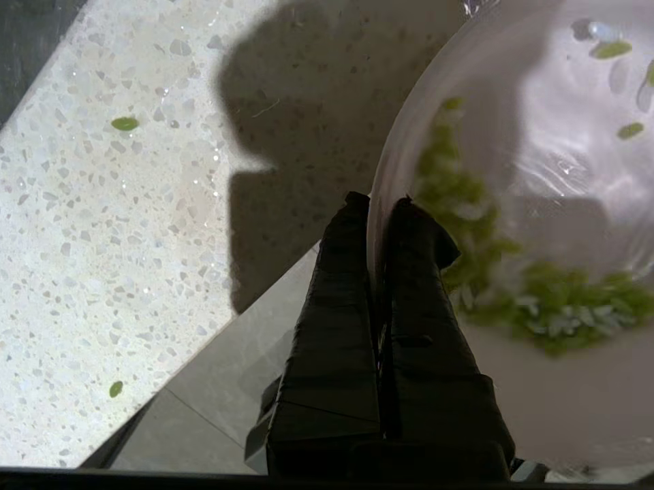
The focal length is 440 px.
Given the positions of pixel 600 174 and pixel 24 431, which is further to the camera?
pixel 24 431

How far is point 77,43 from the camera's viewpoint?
132 millimetres

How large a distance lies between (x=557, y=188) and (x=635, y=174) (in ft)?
0.08

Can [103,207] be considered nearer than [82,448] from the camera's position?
Yes

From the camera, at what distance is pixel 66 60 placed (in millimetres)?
135

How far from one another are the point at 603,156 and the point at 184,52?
134 millimetres

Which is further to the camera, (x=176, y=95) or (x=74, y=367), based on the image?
(x=74, y=367)

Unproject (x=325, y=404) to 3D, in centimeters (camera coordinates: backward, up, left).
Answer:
(-7.6, -2.7, 0.0)

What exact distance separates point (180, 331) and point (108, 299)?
29mm

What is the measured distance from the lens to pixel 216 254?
0.505ft

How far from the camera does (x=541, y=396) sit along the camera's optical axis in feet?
0.51

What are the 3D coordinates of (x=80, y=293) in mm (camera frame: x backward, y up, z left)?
(-164, -18, 91)

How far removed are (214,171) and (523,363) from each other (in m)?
0.12

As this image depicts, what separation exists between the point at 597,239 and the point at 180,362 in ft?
0.52

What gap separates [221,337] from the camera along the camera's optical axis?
167 millimetres

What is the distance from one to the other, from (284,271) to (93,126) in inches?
3.01

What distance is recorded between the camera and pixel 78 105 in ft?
0.46

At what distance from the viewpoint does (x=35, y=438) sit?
0.19 m

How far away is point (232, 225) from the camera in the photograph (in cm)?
15.0

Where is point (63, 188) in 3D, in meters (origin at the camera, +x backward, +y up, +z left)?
(-0.149, 0.019, 0.088)

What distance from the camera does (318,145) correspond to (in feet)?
0.45
